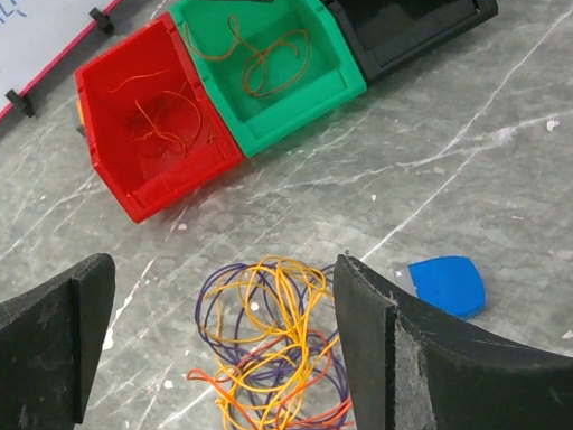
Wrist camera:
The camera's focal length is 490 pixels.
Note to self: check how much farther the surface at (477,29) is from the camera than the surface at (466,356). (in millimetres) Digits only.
373
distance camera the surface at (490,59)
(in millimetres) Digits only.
424
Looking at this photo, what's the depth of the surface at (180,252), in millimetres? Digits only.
442
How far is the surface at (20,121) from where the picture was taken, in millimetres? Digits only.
623
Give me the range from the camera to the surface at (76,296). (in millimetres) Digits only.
115
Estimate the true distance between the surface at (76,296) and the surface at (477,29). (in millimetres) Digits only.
436
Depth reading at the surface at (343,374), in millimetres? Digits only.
352
